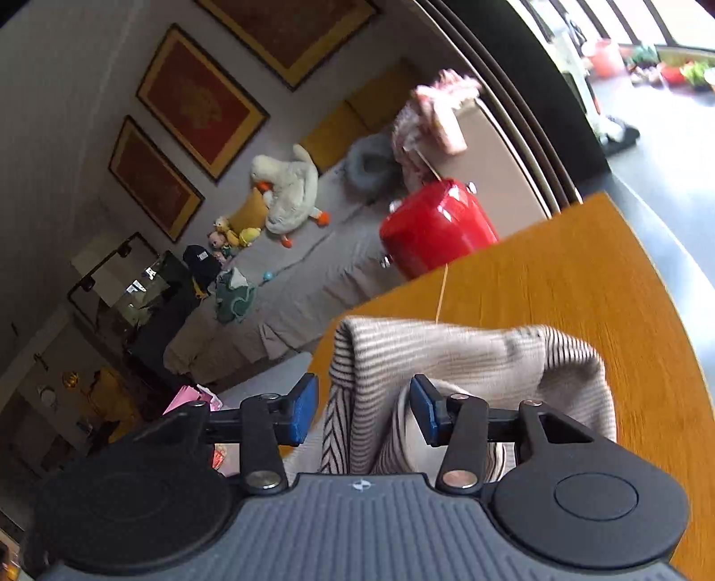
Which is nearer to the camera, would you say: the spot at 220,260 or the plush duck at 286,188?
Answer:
the plush duck at 286,188
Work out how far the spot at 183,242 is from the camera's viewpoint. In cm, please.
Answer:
I'd say 258.3cm.
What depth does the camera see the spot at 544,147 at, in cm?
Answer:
The camera is 91.4cm from the spot at 544,147.
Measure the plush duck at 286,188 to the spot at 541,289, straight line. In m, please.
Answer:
roughly 1.757m
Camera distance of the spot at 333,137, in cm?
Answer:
That's 162.8cm.
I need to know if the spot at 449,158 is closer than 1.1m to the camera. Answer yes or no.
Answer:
Yes.
